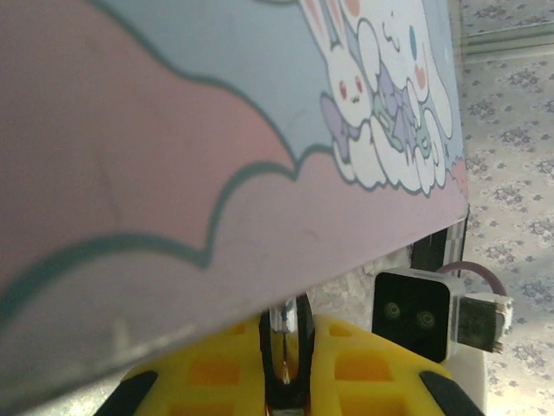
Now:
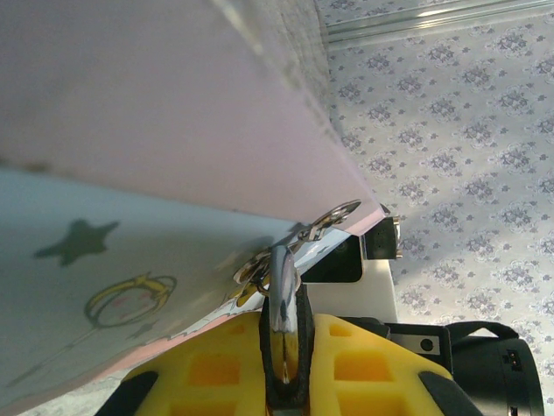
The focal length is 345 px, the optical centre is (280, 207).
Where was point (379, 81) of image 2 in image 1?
[521, 100]
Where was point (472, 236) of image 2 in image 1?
out of view
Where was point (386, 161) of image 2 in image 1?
[516, 191]
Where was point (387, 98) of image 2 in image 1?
[529, 120]
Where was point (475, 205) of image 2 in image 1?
out of view
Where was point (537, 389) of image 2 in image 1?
out of view
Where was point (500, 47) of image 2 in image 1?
out of view
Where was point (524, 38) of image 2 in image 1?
out of view
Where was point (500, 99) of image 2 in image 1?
out of view
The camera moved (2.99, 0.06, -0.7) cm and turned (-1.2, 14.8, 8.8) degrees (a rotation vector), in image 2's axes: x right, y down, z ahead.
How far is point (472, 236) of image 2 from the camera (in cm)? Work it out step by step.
Same point in image 1: out of view, so can't triangulate
Depth ≈ 68.5 cm
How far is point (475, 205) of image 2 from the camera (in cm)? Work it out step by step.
Same point in image 1: out of view, so can't triangulate
Depth ≈ 68.5 cm
